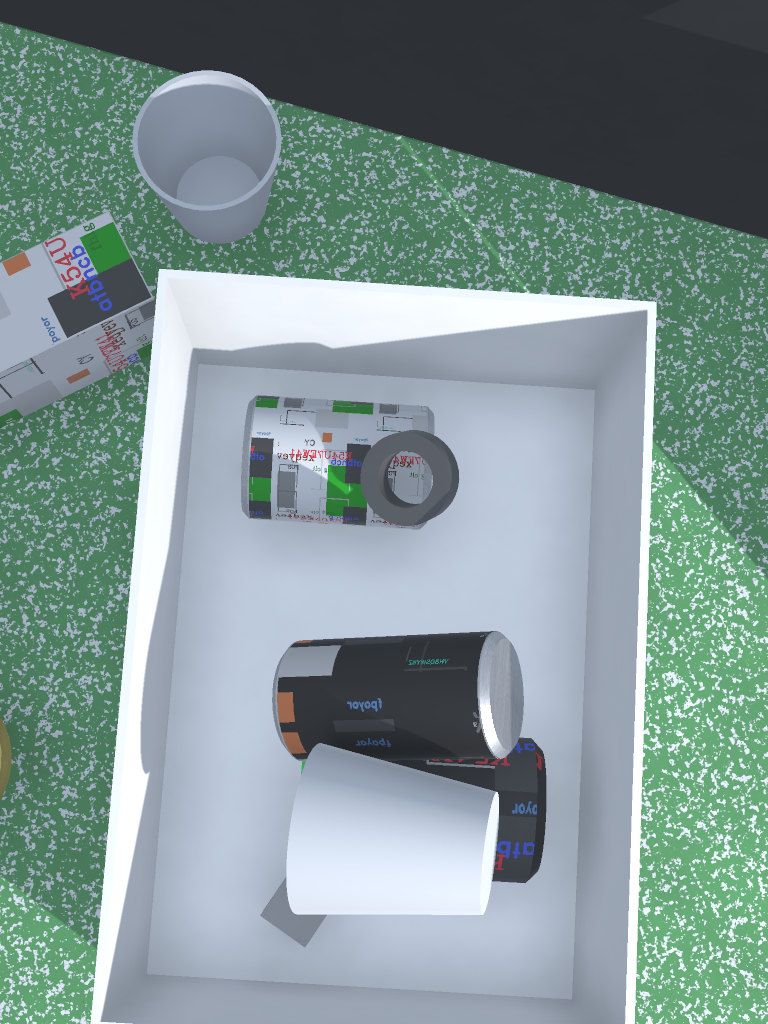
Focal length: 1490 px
<question>The cup @ column 209, row 152 or the can @ column 401, row 696, farther from camera? Reply in plain English.</question>
<answer>The cup is farther.</answer>
<question>The surface at column 615, row 57 or the surface at column 246, row 622, farther from camera? Reply in plain English.</question>
<answer>The surface at column 615, row 57 is farther.</answer>
<question>The surface at column 236, row 179 or the surface at column 580, row 317, farther from camera? Reply in plain English.</question>
<answer>The surface at column 236, row 179 is farther.</answer>
<question>Distance between the surface at column 246, row 622 and the cup @ column 209, row 152 please
[millimeters] Reply in plain English.</question>
<answer>Just about 303 millimetres.</answer>
<question>distance camera the surface at column 210, row 635
[millimeters] Reply in plain English.</question>
<answer>Approximately 908 millimetres.</answer>
